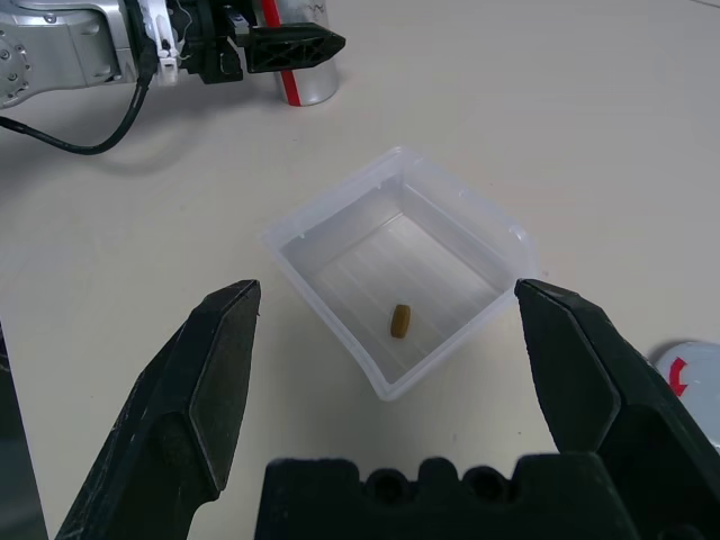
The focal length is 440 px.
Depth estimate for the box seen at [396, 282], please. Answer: approx. 27.7cm
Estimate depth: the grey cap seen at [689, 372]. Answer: approx. 22.1cm
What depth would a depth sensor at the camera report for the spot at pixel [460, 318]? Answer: approx. 25.7cm
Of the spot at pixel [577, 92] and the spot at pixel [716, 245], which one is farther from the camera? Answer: the spot at pixel [577, 92]
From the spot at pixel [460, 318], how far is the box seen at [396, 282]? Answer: approx. 4.5cm
